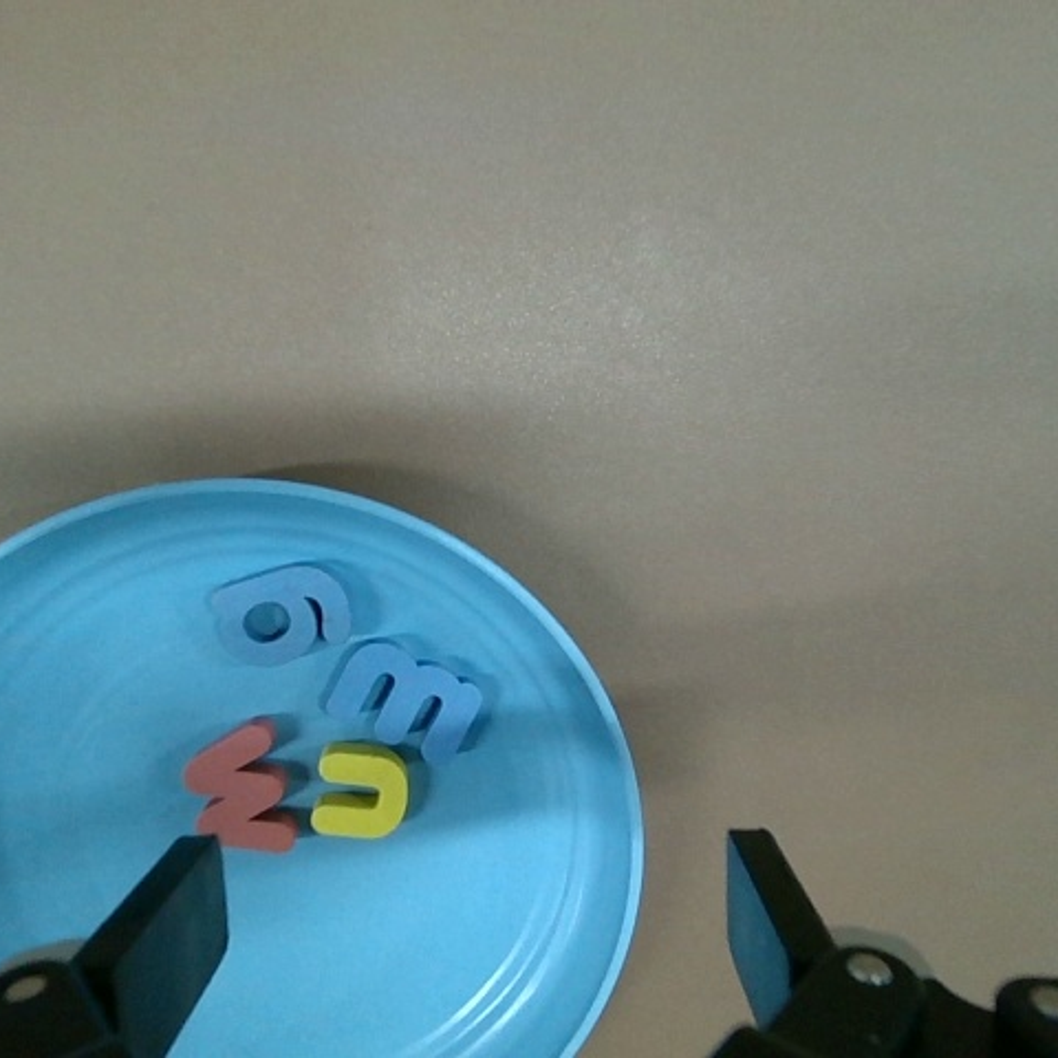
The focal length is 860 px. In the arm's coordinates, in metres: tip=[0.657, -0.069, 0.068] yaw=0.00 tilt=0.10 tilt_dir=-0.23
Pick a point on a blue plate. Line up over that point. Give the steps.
Blue plate: pixel (23, 732)
Going straight down, the gripper lands at: (467, 729)
Offset right in the image ≈ -0.113 m
Offset up in the image ≈ 0.003 m
Image right, in the arm's axes = (cos(yaw), sin(yaw)) = (cos(0.00), sin(0.00)) = (1.000, 0.000)
Image up, in the arm's axes = (-sin(yaw), cos(yaw)) = (0.000, 1.000)
Move = offset right × image right + offset up × image up = -0.113 × (1.000, 0.000) + 0.003 × (0.000, 1.000) = (-0.113, 0.003) m
New position = tip + move = (0.657, -0.069) + (-0.113, 0.003) = (0.544, -0.066) m
Distance to move = √((-0.113)² + 0.003²) = 0.113 m
Lined up to begin with (within 0.02 m)? 0.113 ≥ 0.02, so no
